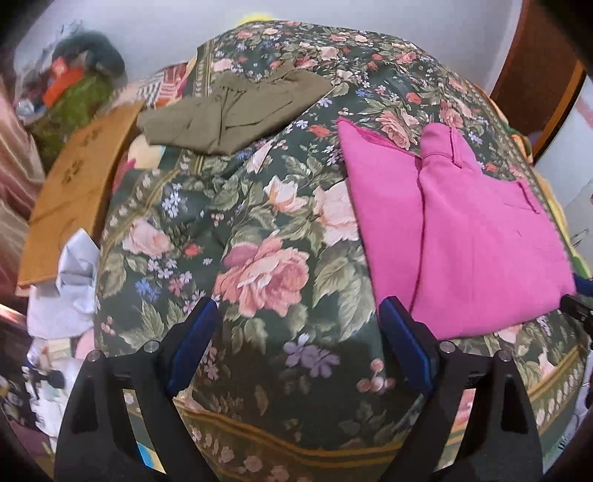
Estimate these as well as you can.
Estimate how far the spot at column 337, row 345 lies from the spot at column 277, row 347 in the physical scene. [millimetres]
31 mm
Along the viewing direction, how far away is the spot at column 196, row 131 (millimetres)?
307 mm
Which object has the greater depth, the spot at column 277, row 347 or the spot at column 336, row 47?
the spot at column 336, row 47
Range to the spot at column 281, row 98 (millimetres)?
320 mm
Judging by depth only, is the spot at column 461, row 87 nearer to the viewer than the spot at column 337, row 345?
no
